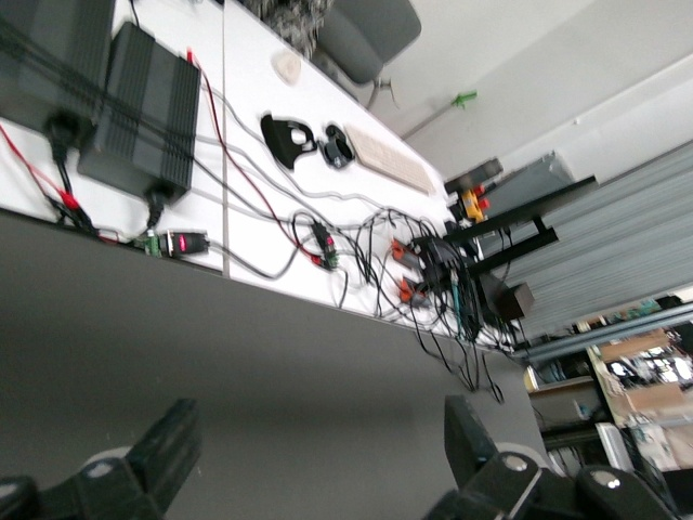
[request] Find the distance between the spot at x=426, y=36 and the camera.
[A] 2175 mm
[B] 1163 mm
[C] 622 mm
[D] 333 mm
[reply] [A]
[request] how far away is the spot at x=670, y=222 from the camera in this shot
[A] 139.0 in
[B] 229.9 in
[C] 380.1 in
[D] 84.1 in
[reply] [D]
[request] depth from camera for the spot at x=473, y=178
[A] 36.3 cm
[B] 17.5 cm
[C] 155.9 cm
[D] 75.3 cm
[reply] [C]
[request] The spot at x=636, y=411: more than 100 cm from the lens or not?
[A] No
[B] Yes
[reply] [B]
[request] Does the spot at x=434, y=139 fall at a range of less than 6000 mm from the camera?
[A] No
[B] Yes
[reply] [B]
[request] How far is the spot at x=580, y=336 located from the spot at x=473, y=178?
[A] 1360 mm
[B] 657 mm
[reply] [B]
